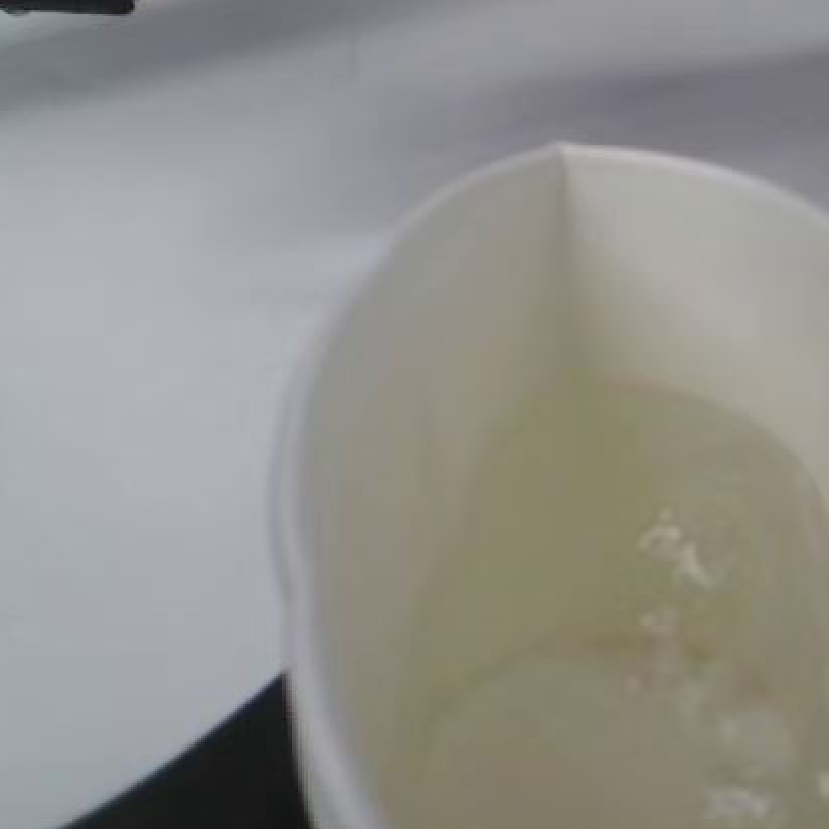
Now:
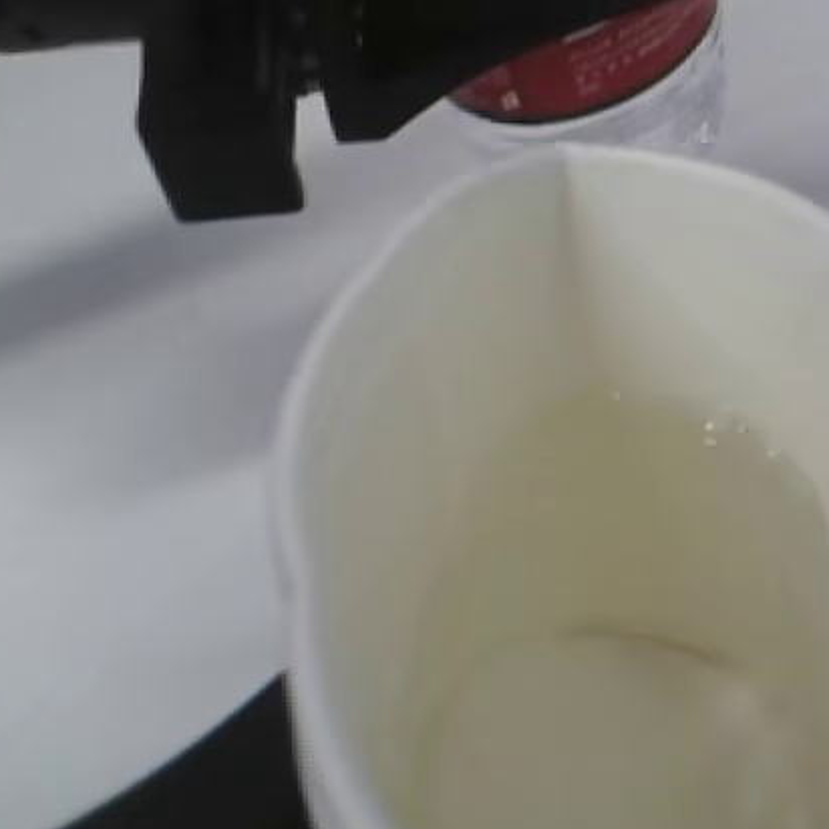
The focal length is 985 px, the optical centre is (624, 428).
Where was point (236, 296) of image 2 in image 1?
[402, 59]
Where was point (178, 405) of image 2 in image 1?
[337, 161]
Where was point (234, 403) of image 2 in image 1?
[394, 168]
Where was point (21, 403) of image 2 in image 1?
[179, 136]
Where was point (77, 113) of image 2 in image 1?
out of view
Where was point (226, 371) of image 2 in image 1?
[388, 134]
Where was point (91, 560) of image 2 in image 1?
[243, 300]
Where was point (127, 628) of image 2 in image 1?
[276, 372]
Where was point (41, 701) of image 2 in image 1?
[188, 426]
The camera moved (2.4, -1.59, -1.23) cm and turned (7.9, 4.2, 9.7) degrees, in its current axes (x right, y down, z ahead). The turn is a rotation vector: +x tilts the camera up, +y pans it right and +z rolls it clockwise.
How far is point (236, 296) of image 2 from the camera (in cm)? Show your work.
In image 1: (402, 59)
Lens distortion: small
With the camera's turn undone = (402, 59) rotated by (-7.9, -4.2, -9.7) degrees = (288, 248)
Disparity in x = 288 − 236 = 52 px
Pixels from centre = 288 − 624 = -336 px
Depth = (focal length × move right − pixels from centre × move ahead) / disparity = (985 × 2.4 − (-336) × (-1.23)) / 52 = (2364 − 413.28) / 52 = 1950.72 / 52 = 37.5 cm
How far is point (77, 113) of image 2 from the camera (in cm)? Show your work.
In image 1: out of view, so can't triangulate
Depth ≈ 53.3 cm
